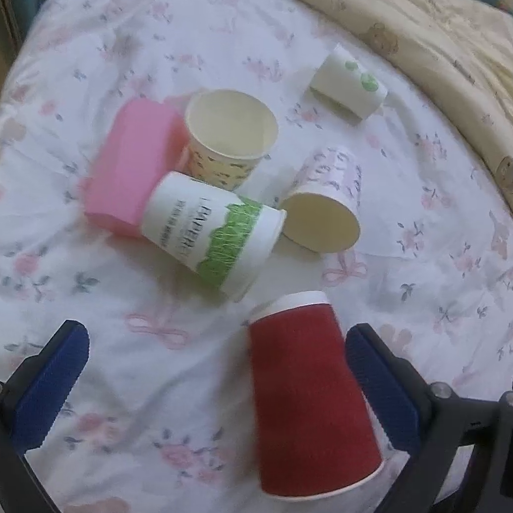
Operator: Determine whether the white paper cup at x=223, y=235 is wider than 7 centimeters. Answer yes or no.
Robot: No
Operator: What is the length of the white paper cup at x=223, y=235 at its widest or tallest, whichever is longer?
Robot: About 8.3 centimeters, I think.
Operator: what is distance of the white paper cup at x=223, y=235 to the camera
Robot: The white paper cup at x=223, y=235 sits about 18.4 centimeters away.
Operator: Which one's nearer, the floral bedsheet at x=146, y=459 or the red ribbed paper cup at x=317, y=443?
Robot: The red ribbed paper cup is closer.
